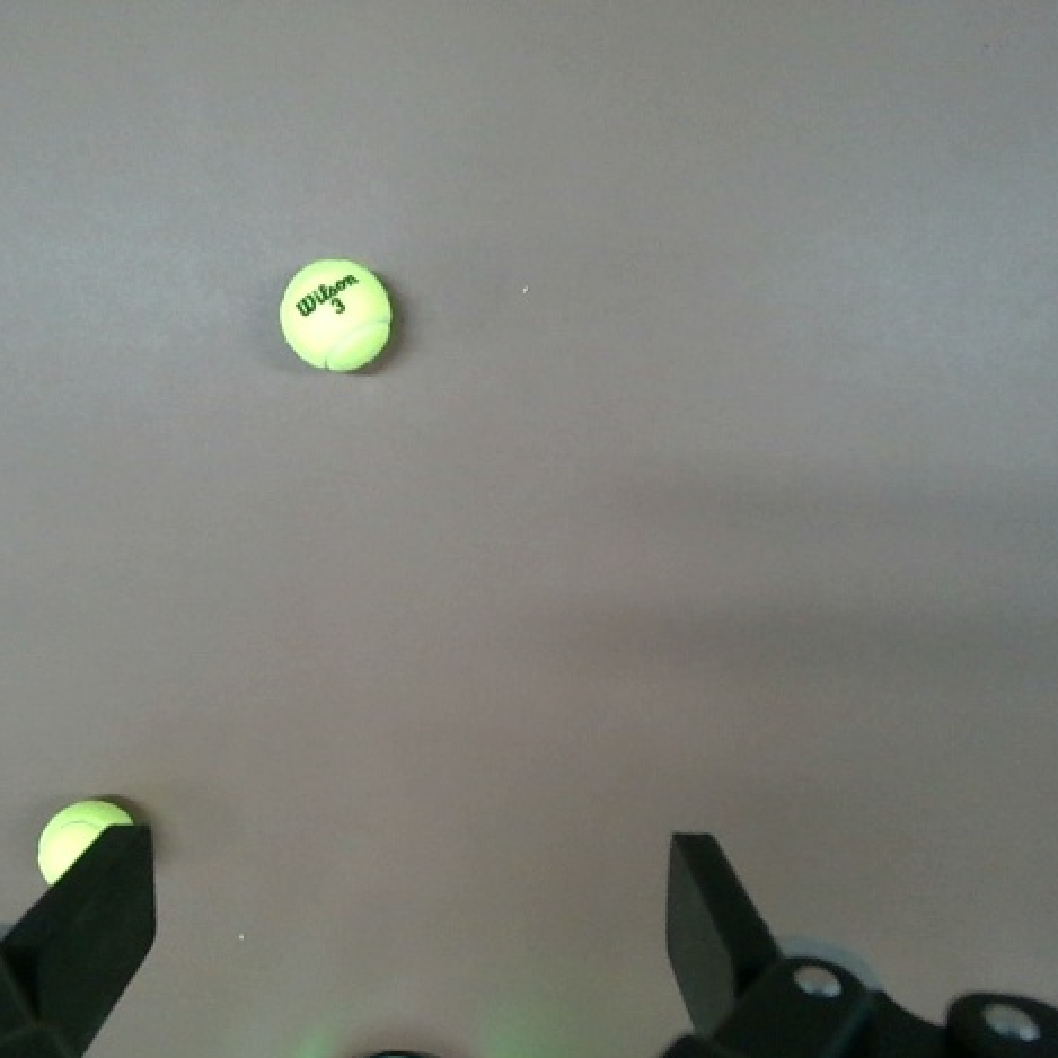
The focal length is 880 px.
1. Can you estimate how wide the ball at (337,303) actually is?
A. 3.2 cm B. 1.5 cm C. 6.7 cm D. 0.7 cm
C
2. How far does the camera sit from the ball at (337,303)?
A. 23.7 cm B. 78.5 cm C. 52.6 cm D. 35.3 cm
C
